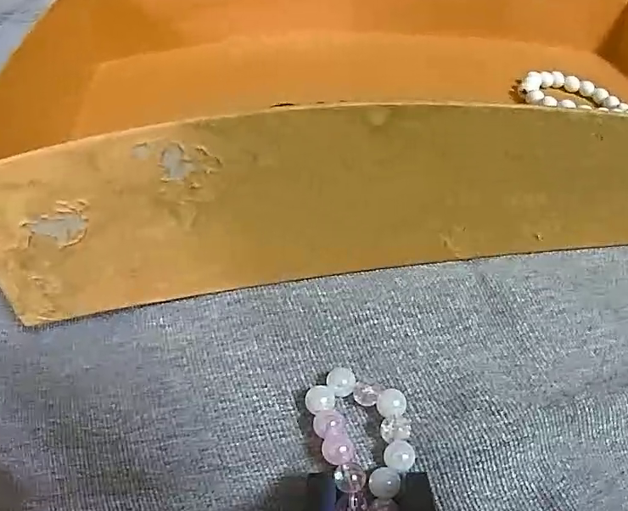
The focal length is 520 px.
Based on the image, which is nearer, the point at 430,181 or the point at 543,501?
the point at 543,501

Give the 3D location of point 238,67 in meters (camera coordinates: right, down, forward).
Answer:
(-0.041, -0.101, 0.264)

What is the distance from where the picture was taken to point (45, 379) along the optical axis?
14.2cm

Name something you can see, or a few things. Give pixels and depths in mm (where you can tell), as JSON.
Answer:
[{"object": "orange box", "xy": [361, 196], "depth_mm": 141}, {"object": "pink-and-white bead bracelet", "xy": [361, 442]}]

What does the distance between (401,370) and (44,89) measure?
182mm

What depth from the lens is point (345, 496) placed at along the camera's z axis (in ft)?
0.38

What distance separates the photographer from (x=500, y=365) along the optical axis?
0.462 feet

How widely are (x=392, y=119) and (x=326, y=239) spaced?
0.139 feet

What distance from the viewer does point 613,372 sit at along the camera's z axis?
139 millimetres

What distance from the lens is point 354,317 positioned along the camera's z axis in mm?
153

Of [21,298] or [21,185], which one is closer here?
[21,185]

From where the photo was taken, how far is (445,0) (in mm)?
292

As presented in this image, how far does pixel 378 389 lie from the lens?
13.6cm

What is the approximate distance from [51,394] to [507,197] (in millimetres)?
150

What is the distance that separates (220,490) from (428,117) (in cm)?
10.6

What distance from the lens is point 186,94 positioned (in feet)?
0.80

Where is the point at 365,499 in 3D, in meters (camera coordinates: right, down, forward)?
(0.012, 0.059, 0.115)
